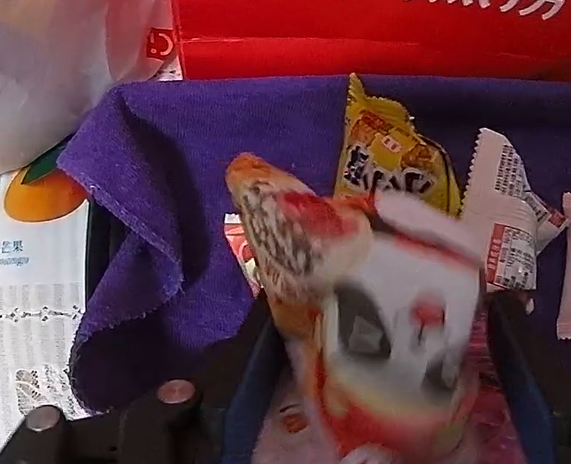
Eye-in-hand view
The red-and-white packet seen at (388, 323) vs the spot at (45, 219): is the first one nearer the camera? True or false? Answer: true
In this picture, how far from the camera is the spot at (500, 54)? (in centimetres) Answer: 19.1 centimetres or so.
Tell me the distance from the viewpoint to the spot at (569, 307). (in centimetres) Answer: 19.1 centimetres, roughly.
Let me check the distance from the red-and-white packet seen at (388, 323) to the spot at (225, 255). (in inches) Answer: My estimate is 4.5 inches.
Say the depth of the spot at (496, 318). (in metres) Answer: Roughly 0.101 metres.
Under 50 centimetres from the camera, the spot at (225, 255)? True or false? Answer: true
